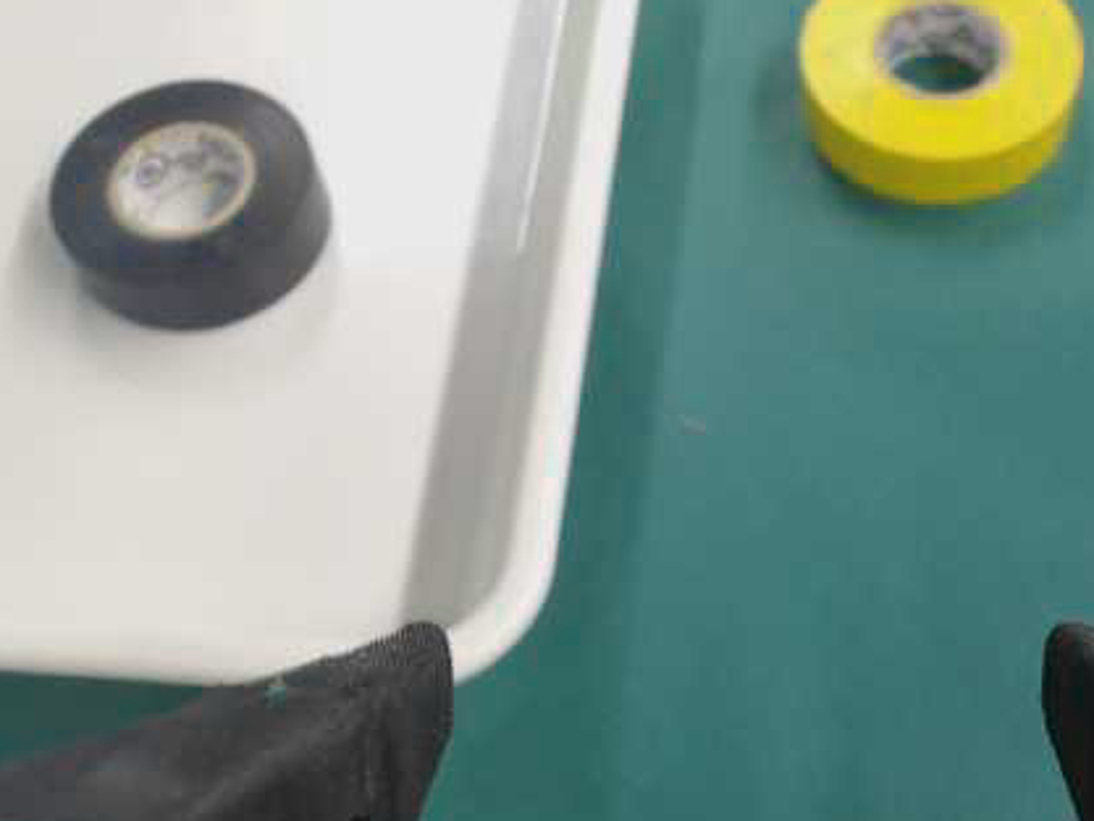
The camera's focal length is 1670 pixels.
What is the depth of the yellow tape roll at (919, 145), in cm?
43.9
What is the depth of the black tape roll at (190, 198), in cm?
41.1
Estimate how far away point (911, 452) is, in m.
0.411
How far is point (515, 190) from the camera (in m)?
0.447
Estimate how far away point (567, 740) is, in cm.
38.0
